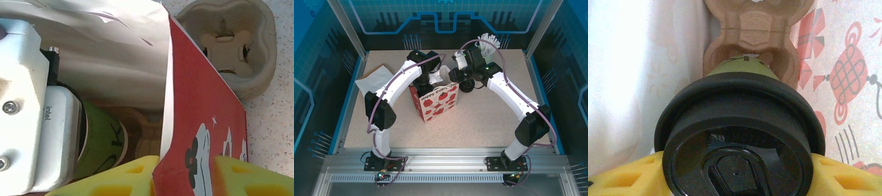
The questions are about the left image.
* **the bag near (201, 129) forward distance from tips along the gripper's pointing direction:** 2 centimeters.
